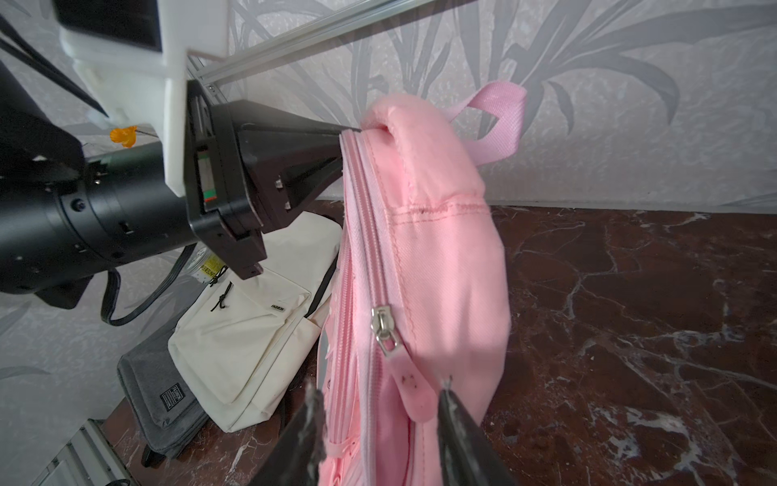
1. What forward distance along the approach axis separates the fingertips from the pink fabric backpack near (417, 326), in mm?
32 millimeters
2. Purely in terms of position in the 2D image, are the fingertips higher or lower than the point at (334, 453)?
Higher
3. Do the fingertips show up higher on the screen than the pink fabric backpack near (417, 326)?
No
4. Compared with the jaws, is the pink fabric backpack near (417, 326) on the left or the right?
Right
